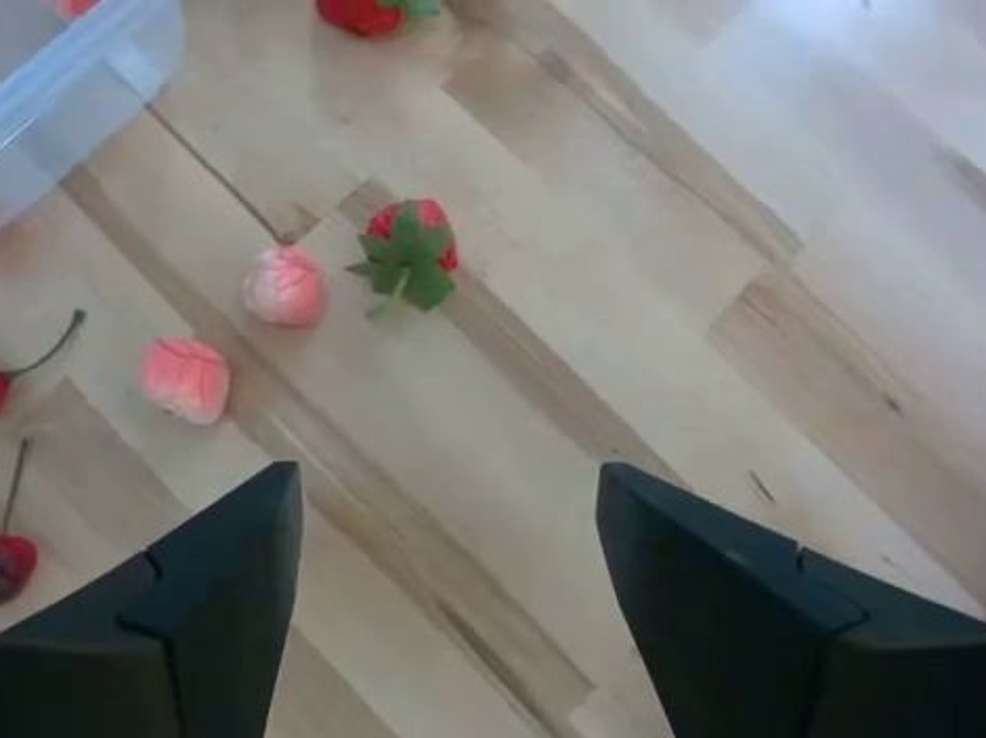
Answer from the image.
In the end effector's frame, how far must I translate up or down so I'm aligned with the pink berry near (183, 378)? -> Go 2.1 cm down.
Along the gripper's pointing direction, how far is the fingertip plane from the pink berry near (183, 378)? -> Estimated 10.7 cm.
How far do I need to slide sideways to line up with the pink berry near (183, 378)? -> Best guess: 8.0 cm left.
